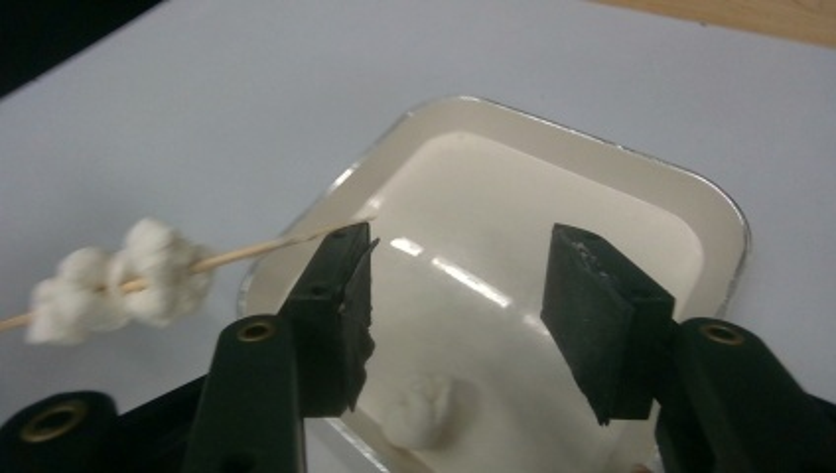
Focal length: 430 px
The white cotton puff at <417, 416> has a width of 0.018 metres.
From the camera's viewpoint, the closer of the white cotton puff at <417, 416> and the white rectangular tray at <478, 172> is the white cotton puff.
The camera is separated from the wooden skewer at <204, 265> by 0.104 metres.
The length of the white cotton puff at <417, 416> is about 0.026 metres.
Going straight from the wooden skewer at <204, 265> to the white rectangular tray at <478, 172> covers 0.135 metres.
